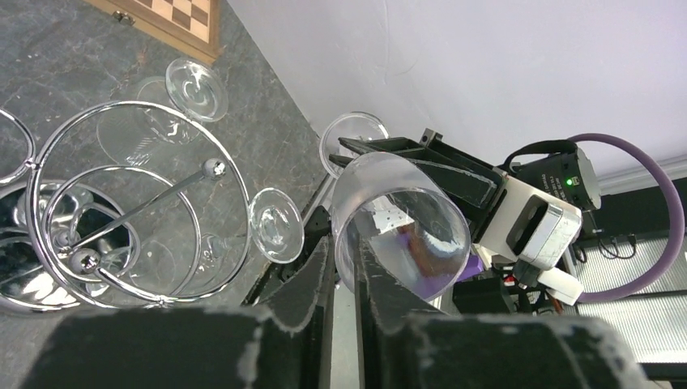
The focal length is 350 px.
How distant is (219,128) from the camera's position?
23.60 inches

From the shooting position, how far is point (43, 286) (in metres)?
0.354

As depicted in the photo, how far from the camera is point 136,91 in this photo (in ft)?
1.628

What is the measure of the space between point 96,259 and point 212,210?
0.368 m

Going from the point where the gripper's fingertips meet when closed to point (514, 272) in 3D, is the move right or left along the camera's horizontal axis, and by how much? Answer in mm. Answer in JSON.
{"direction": "right", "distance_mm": 120}

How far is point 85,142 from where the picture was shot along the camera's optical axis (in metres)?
0.426

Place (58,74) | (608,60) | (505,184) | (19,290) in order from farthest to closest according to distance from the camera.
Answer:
(608,60) → (58,74) → (19,290) → (505,184)

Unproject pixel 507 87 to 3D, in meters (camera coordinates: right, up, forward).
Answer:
(0.316, 0.216, 0.696)

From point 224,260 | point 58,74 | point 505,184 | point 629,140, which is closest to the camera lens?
point 505,184

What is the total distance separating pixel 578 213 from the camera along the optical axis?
0.241 m

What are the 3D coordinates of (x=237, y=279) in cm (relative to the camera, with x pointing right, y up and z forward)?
(-17.5, -13.0, 54.9)

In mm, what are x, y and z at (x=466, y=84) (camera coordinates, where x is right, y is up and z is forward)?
(239, 228, 714)

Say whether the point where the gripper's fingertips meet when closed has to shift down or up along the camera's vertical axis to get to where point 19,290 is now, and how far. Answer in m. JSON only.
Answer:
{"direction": "down", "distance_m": 0.074}

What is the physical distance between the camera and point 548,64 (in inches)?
25.60

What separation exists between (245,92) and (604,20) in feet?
2.114

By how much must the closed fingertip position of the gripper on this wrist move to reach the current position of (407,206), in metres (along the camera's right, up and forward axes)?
(0.031, 0.013, 0.027)

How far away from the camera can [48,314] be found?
35.4 centimetres

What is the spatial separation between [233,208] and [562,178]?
0.468 meters

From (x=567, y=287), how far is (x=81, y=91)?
0.562m

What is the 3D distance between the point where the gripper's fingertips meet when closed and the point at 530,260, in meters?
0.159

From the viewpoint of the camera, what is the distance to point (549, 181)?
1.006 ft

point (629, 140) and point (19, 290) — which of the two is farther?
point (629, 140)

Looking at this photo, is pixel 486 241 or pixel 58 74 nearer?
pixel 486 241

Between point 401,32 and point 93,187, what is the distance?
58.3 cm

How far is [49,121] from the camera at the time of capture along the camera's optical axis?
0.401 meters

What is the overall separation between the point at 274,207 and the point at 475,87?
0.557 metres

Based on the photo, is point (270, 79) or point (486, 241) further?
point (270, 79)
